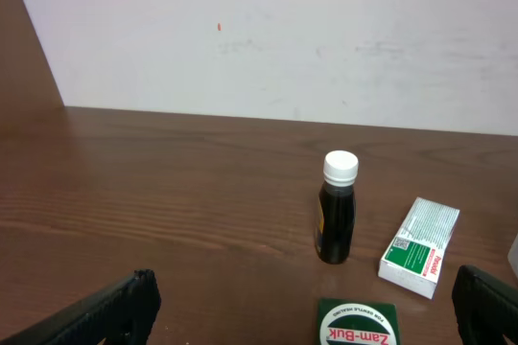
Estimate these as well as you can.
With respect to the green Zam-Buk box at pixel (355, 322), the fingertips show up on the left side of the frame.
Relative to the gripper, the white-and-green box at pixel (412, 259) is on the right.
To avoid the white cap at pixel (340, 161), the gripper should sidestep left.
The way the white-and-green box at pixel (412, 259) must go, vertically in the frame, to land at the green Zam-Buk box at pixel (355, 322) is down.
